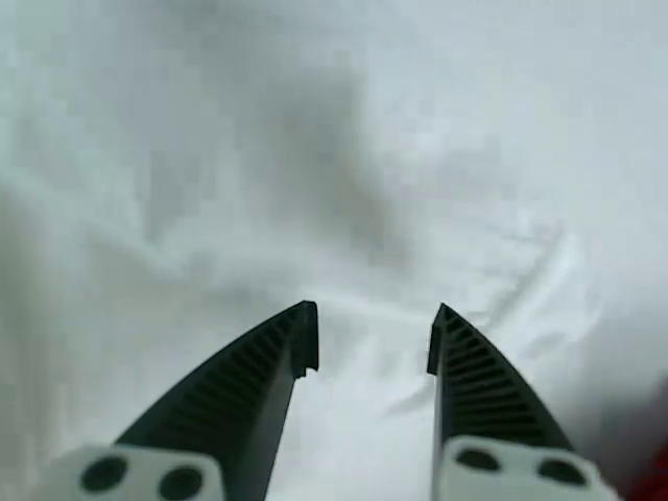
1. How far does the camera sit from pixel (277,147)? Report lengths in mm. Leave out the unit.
158
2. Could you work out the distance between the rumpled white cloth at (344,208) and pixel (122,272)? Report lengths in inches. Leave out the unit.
2.9
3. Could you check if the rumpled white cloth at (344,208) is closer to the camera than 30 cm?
yes
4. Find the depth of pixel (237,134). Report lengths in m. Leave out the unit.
0.155
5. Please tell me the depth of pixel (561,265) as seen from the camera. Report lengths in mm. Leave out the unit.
185
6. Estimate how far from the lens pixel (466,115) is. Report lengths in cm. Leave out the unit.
17.4
